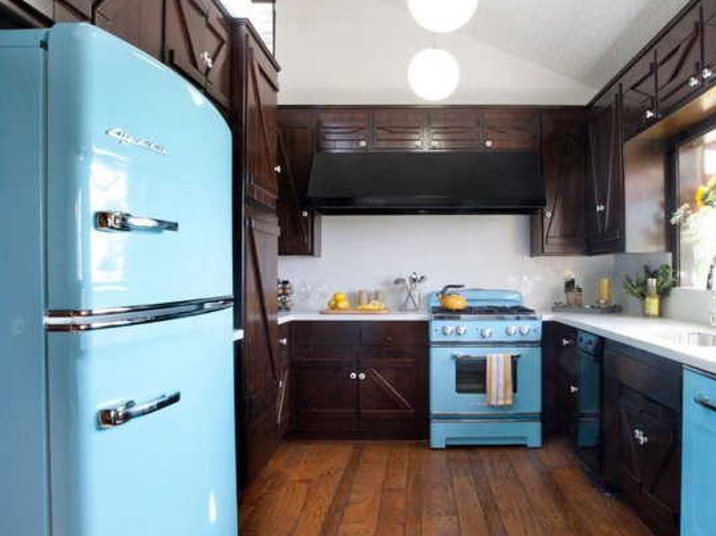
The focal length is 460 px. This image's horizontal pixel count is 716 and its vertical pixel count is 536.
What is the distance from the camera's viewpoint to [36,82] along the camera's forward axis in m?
1.00

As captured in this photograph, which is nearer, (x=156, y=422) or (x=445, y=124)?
(x=156, y=422)

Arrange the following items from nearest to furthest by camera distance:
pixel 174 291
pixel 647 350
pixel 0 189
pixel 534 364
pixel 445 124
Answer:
pixel 0 189, pixel 174 291, pixel 647 350, pixel 534 364, pixel 445 124

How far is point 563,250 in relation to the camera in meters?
3.44

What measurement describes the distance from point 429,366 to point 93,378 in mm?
2500

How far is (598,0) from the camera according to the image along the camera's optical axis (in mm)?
2743

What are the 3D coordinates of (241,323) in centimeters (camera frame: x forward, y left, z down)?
(230, 55, 28)

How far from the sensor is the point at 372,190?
346 centimetres

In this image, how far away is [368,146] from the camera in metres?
3.67

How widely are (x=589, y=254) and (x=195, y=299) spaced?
10.0 feet

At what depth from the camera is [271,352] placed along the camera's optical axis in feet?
8.91

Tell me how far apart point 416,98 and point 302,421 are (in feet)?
9.13

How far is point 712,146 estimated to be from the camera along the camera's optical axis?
8.29 feet

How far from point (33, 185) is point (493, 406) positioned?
9.17 ft

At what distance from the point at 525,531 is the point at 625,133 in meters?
2.38

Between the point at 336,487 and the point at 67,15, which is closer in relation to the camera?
the point at 67,15

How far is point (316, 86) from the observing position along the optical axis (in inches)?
160

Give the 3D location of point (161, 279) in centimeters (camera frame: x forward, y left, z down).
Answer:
(112, 45, 3)

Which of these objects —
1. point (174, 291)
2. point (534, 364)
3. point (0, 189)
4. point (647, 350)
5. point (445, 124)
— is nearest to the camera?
point (0, 189)

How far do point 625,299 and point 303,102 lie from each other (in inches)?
123

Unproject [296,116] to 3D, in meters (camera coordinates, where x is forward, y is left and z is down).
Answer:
(3.76, 0.45, -1.17)

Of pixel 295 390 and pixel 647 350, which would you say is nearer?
pixel 647 350

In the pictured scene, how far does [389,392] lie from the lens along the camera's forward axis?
3243 millimetres
